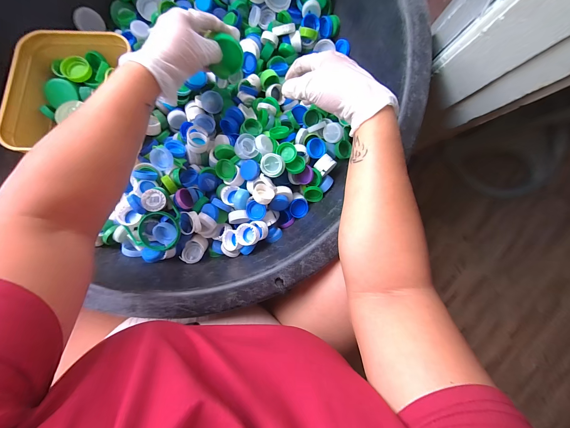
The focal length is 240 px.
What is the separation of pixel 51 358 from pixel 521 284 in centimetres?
115.2

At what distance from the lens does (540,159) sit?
76.5 cm

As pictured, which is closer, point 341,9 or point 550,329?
point 341,9

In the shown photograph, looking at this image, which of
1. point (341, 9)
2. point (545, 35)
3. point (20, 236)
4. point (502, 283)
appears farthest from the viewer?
point (502, 283)

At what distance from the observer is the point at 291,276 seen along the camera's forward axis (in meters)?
0.303

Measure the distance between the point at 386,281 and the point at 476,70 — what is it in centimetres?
28.8

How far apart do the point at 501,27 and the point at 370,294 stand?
0.305 m

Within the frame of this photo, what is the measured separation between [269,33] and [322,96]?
0.246m

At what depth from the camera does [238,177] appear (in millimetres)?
374

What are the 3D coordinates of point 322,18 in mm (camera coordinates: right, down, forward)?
(65, -336, 420)

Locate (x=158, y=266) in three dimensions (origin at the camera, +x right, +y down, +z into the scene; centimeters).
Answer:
(-18.6, 7.7, 35.9)

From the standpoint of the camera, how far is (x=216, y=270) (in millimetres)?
350

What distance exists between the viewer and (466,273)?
0.769 metres

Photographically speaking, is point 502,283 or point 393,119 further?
point 502,283

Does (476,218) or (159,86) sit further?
(476,218)

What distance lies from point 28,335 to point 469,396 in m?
0.283

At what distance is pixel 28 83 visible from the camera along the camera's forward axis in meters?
0.366

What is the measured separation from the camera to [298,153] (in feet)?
1.276

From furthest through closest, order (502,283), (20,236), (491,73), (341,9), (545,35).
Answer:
(502,283), (341,9), (491,73), (545,35), (20,236)

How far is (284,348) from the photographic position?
244 mm

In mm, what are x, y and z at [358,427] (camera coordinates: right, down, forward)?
(51, 148, 170)

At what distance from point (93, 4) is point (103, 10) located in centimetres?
1.5

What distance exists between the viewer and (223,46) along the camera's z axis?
1.110 feet
